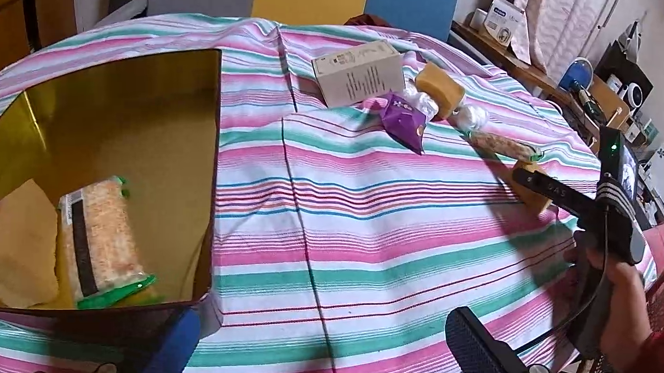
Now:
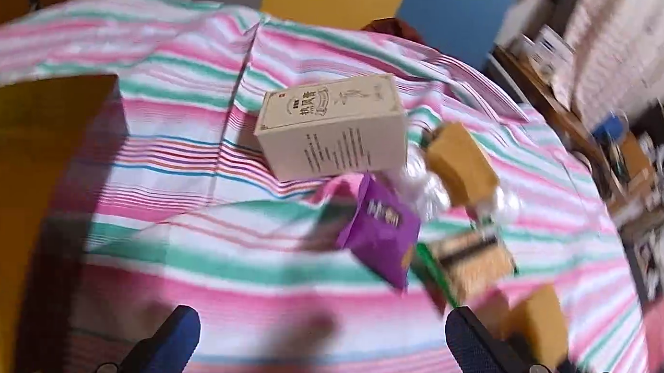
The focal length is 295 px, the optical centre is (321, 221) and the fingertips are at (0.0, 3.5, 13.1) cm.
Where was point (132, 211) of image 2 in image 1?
[246, 123]
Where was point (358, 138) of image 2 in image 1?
[376, 72]
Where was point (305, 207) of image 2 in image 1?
[357, 110]
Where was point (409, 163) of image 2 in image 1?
[407, 87]
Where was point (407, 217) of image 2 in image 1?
[414, 109]
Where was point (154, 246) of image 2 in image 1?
[274, 132]
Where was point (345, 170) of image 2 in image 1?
[370, 95]
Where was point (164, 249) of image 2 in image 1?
[281, 132]
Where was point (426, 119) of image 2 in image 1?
[409, 73]
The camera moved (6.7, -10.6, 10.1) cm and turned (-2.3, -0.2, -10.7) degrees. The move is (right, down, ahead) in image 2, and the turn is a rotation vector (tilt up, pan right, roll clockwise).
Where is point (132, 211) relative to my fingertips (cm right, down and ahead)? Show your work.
Match in image 1: (246, 123)
Lens distortion: too large to triangulate
Depth by eye ≈ 15.5 cm
Right of the camera ≈ -11.7 cm
Down from the camera ≈ -0.6 cm
From the fingertips = (right, down, depth) - fingertips = (-11.7, -0.6, 15.5) - (0.0, 3.5, 13.1) = (-11.7, -4.1, 2.4) cm
Would closing now pinch that exact spot? no
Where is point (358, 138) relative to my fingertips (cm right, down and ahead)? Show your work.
Match in image 1: (376, 72)
Lens distortion: too large to triangulate
Depth by eye ≈ 17.8 cm
Right of the camera ≈ 2.3 cm
Down from the camera ≈ -5.2 cm
From the fingertips = (right, down, depth) - fingertips = (2.3, -5.2, 17.8) - (0.0, 3.5, 13.1) = (2.3, -8.7, 4.7) cm
Would closing now pinch that exact spot? no
